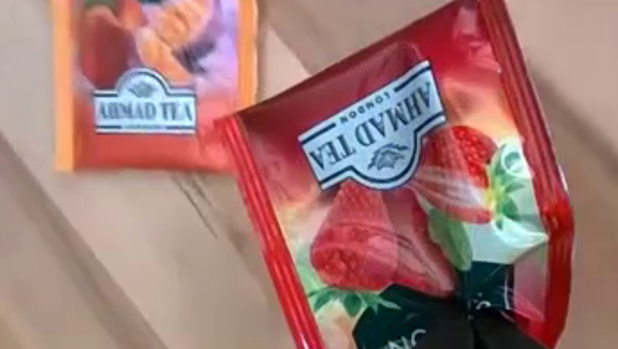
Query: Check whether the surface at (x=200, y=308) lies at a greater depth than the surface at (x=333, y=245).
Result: Yes.
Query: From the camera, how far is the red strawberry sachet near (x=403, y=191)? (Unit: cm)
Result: 10.3 centimetres.
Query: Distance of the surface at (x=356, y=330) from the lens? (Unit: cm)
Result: 10.7 centimetres.
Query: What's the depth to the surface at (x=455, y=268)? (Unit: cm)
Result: 9.7 centimetres.
